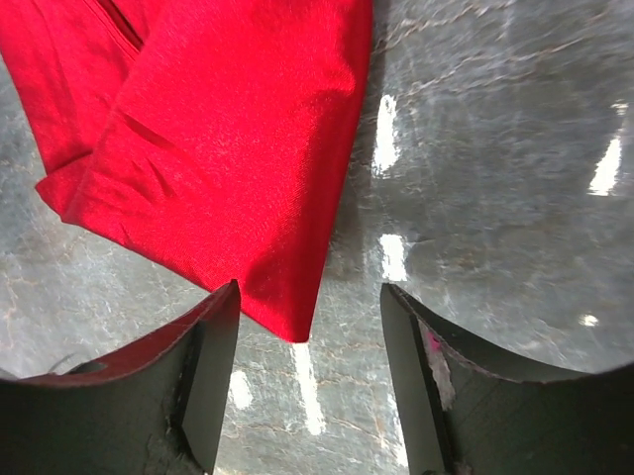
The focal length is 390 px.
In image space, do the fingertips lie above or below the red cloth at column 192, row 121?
below

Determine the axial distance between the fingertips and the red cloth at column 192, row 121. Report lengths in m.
0.069

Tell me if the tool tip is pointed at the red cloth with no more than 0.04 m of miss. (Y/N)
N

